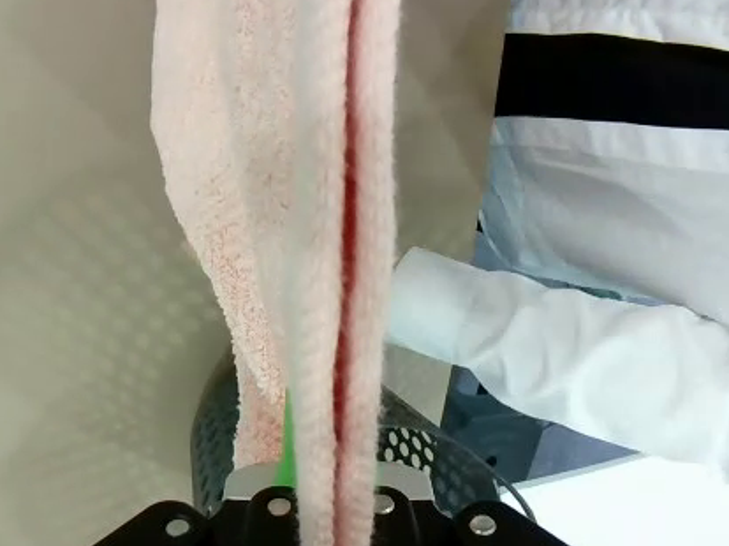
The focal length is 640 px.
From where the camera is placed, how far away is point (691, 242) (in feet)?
1.438

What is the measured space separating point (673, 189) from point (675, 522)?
2.909 ft

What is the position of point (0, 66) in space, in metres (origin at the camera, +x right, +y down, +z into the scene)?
(-0.282, -0.163, 0.424)

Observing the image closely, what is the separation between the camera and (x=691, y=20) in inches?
15.78

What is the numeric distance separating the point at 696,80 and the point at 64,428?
0.612 meters

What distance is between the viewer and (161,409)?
1.878 feet

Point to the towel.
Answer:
(300, 147)

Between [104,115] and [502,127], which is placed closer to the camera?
[104,115]

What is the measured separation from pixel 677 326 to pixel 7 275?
539 millimetres

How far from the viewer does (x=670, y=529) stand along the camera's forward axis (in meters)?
1.050

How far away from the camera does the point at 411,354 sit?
2.166 ft

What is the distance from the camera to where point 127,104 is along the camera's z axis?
47.4 centimetres

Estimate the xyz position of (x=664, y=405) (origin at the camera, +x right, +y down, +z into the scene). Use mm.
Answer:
(223, 98, 429)

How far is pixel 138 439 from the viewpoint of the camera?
0.574 m

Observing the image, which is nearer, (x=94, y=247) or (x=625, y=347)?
(x=625, y=347)

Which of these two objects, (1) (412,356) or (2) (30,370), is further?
(1) (412,356)

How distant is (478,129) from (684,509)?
0.885m

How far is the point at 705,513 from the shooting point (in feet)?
3.580
